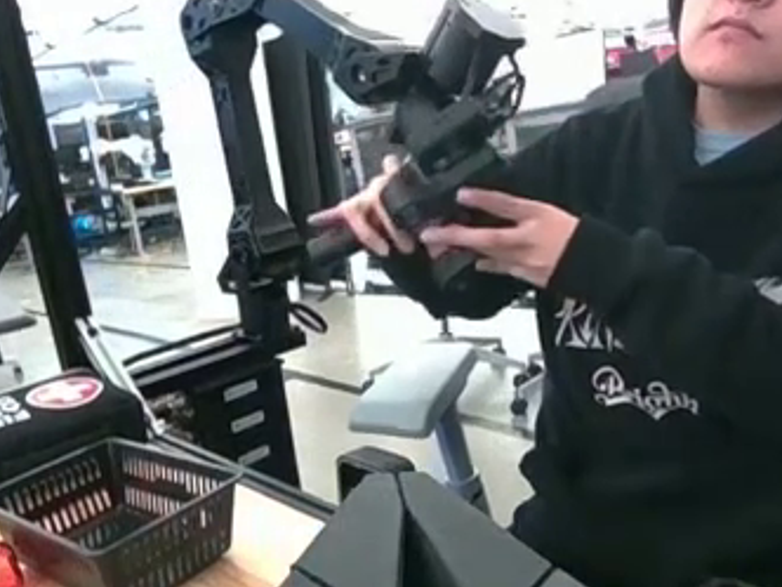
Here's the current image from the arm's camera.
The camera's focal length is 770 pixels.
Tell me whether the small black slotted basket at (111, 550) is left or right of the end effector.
Easy: left.

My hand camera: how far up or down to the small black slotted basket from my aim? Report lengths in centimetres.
Should be 18.9 cm down.

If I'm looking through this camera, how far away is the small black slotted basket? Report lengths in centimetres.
Around 43.0 cm.

